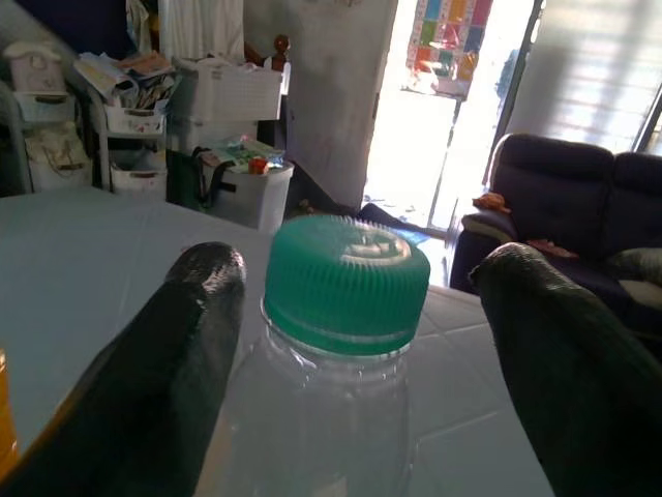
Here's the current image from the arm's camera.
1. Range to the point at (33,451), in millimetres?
Roughly 54 millimetres.
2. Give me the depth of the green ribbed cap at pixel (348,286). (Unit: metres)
Roughly 0.080 metres.
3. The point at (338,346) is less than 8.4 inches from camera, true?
Yep.
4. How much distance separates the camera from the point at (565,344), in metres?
Roughly 0.069 metres.
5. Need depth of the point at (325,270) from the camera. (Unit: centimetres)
Roughly 7.9 centimetres.
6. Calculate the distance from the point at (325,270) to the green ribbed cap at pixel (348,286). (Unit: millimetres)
Roughly 5 millimetres.
